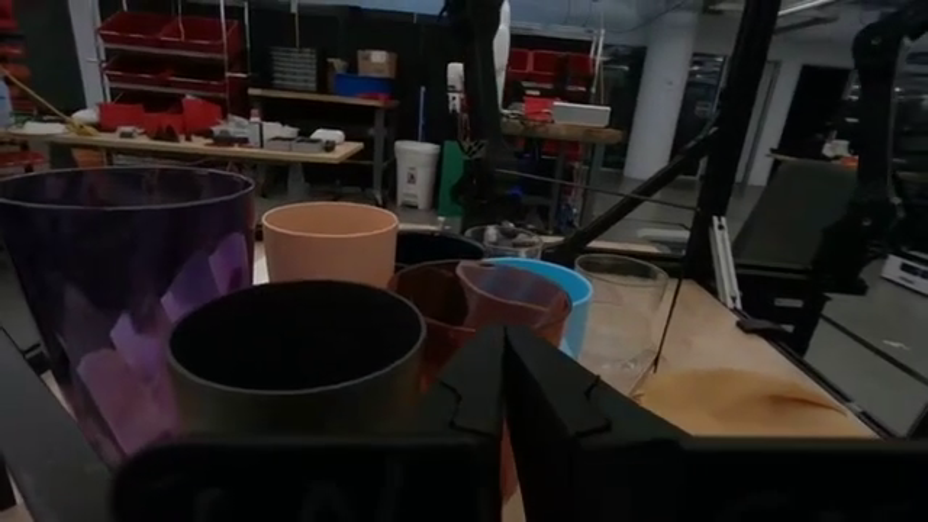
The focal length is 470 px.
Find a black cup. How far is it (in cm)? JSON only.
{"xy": [295, 355], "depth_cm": 18.5}
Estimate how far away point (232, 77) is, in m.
4.845
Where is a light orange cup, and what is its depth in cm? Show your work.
Position in the image: (329, 239)
Opposite edges: (264, 239), (395, 246)
Size in the image = sqrt((395 - 264)^2 + (246 - 239)^2) = 131 px
Actual size ≈ 7.1 cm
Distance from the camera = focal length * actual size / size in the image = 470 * 7.1 / 131 = 25.5 cm
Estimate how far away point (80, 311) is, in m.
0.166
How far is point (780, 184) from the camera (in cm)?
147.0
